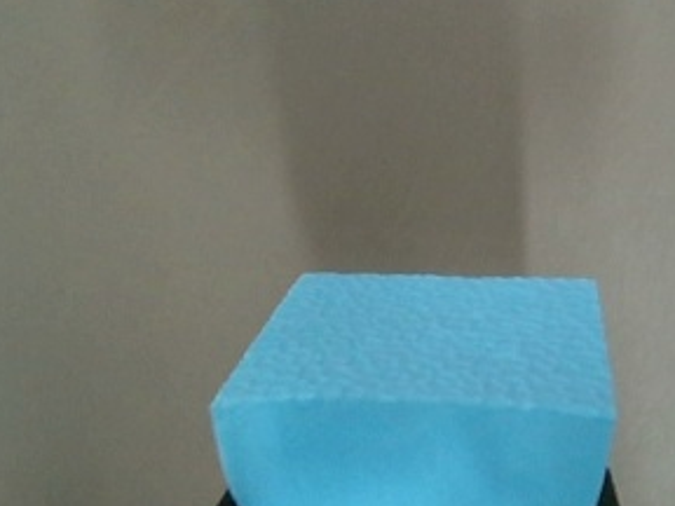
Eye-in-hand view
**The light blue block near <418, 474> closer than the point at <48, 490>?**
yes

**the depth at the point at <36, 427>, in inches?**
Looks like 12.6 inches.

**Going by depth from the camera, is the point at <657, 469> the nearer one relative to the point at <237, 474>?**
no

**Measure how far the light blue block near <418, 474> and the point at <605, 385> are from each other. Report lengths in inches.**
I get 1.2 inches.

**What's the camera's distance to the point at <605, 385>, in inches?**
The camera is 5.3 inches from the point at <605, 385>.

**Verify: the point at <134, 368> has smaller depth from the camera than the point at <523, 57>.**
no

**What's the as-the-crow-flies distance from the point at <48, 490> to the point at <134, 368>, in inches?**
Close to 2.2 inches.

